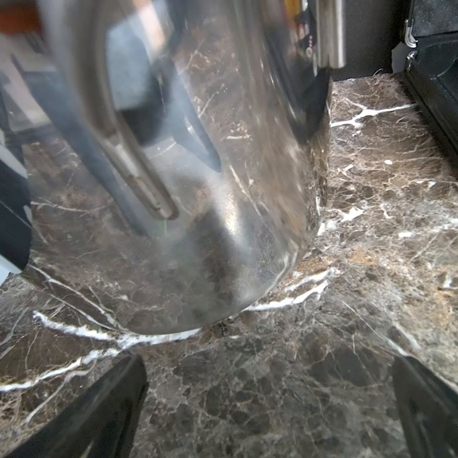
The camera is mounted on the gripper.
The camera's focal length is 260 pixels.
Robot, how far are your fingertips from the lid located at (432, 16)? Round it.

15 inches away.

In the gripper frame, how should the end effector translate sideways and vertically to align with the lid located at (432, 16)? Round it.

It's 7 inches to the right and 6 inches up.

